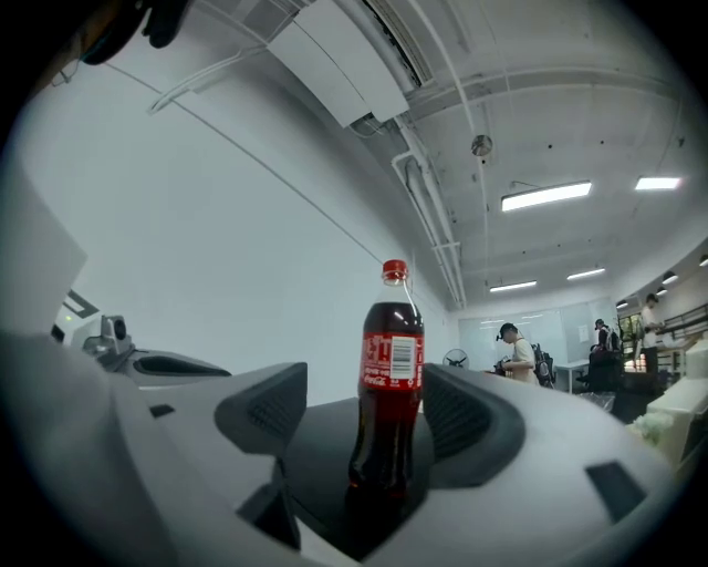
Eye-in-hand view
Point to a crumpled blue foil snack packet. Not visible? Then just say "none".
none
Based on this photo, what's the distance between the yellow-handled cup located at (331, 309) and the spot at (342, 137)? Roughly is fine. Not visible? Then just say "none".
none
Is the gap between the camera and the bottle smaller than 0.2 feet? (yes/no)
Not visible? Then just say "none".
No.
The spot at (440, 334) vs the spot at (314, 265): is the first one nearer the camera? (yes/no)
No.
